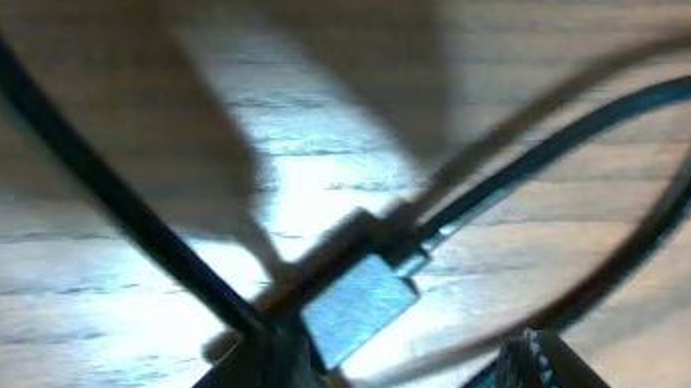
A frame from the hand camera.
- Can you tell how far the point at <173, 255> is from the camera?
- ~11.1 centimetres
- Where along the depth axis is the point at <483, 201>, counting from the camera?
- ~11.9 centimetres
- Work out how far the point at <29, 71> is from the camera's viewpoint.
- ~9.3 centimetres
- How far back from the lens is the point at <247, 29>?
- ~9.6 centimetres
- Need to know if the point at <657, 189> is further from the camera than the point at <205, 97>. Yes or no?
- yes
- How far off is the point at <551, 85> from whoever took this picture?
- ~11.2 centimetres
